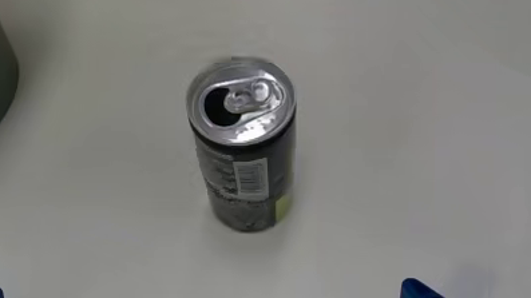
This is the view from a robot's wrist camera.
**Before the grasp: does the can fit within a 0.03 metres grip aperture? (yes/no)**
No.

